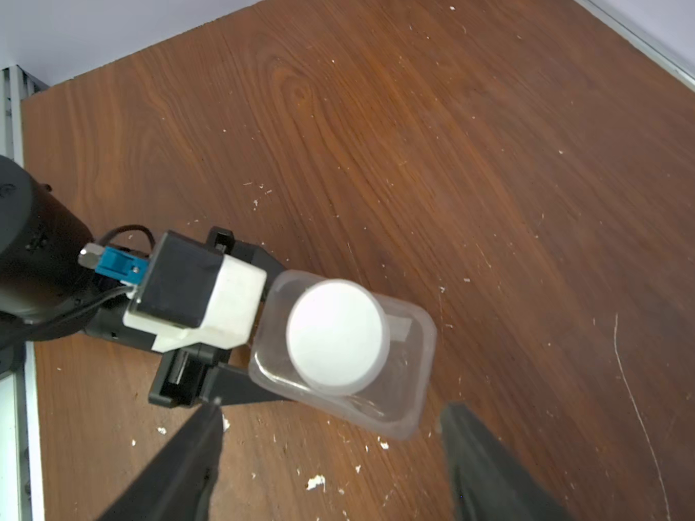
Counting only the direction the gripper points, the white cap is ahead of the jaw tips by 4.0 cm.
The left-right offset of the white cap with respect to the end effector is 0.7 cm right.
